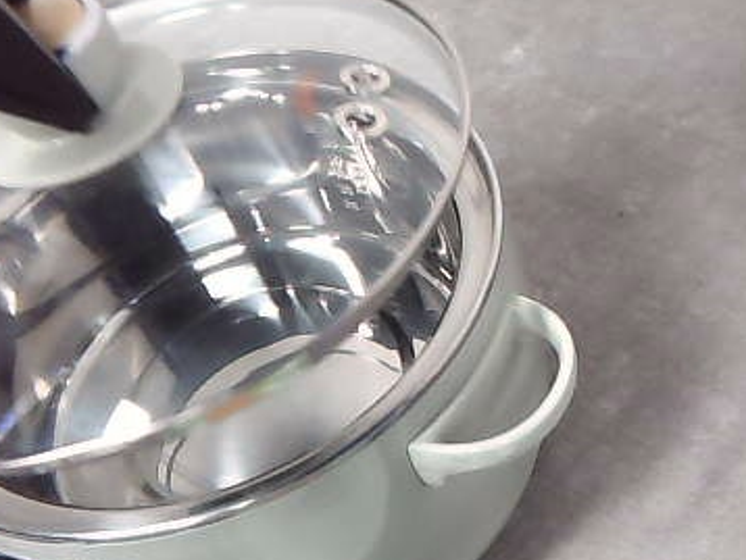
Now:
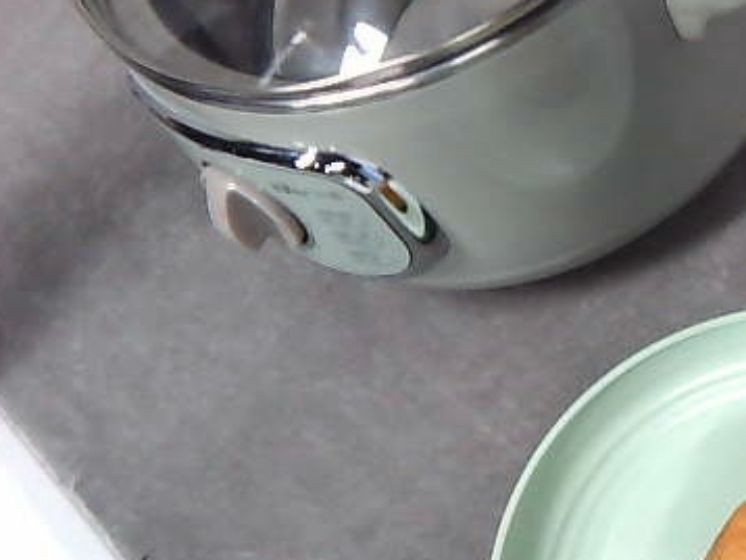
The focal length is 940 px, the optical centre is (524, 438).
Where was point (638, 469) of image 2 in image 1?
out of view
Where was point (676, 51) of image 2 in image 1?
[423, 491]
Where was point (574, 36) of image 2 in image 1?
[333, 487]
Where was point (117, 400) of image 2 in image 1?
out of view
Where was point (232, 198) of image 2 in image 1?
out of view
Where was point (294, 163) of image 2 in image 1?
out of view
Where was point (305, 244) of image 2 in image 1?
out of view
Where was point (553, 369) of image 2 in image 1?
out of view
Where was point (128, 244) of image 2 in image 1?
out of view
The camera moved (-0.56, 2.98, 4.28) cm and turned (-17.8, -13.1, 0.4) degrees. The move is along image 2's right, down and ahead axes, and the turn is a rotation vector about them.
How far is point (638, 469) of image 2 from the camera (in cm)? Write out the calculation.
Same point in image 1: out of view, so can't triangulate
Depth ≈ 33.4 cm
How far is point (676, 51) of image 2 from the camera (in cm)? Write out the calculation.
Same point in image 1: (423, 491)
Lens distortion: small
Corrected for the turn = (423, 491) rotated by (17.8, 13.1, -0.4) degrees = (640, 192)
Parallax in y = 192 − 51 = 141 px
Pixels from centre = 192 − 438 = -246 px
Depth = (focal length × move down − pixels from centre × move ahead) ÷ parallax = (940 × 2.98 − (-246) × 4.28) ÷ 141 = (2801.2 − (-1052.88)) ÷ 141 = 3854.08 ÷ 141 = 27.3 cm
